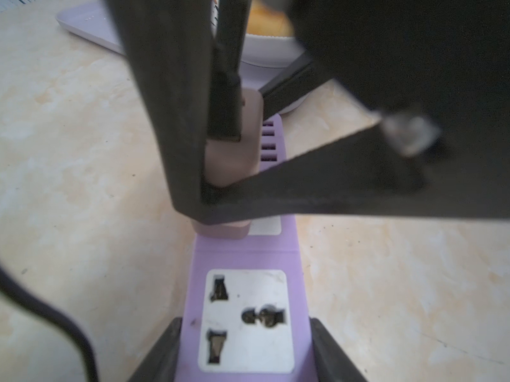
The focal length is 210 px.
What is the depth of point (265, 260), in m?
0.088
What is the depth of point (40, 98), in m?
0.196
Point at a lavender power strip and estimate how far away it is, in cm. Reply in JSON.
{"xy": [256, 252], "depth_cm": 9.0}
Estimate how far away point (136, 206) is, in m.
0.137
